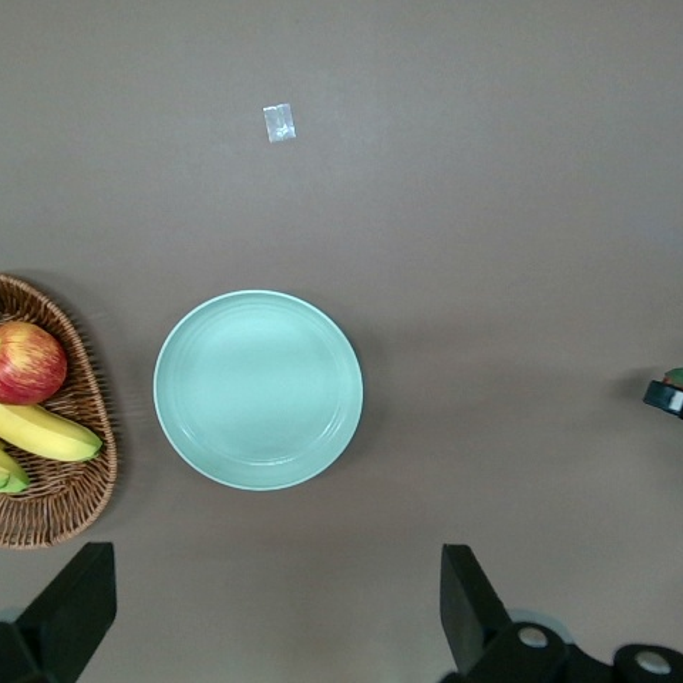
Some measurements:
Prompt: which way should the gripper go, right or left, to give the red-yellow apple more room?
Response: right

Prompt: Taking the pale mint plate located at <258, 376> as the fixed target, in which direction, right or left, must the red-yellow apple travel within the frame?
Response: right

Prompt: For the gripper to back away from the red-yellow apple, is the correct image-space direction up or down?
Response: down

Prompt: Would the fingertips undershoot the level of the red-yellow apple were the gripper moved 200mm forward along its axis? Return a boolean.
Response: true

